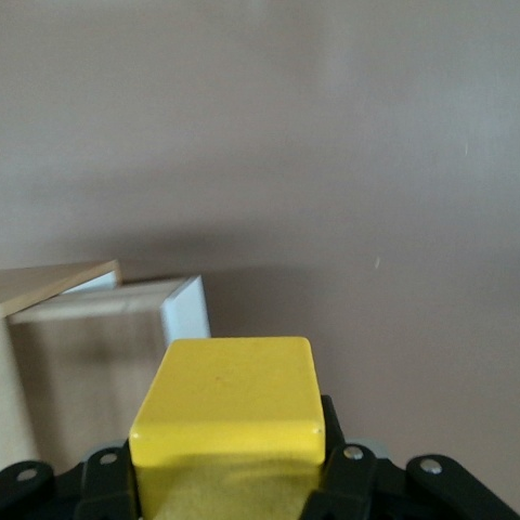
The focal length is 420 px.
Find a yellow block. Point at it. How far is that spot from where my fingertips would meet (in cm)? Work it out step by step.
Where the fingertips would meet: at (241, 414), depth ≈ 16.4 cm
Yellow block: at (226, 436), depth ≈ 10.4 cm
Ahead = object depth − fingertip depth = 10.4 − 16.4 = -6.0 cm
Right of the fingertips ≈ 0.0 cm
Down from the fingertips ≈ -1.6 cm
Distance = √(ahead² + right² + down²) = √((-6.0)² + 0.0² + (-1.6)²) = 6.2 cm
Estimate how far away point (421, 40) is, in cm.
42.9
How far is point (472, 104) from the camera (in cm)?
43.4
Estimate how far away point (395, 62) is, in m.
0.437
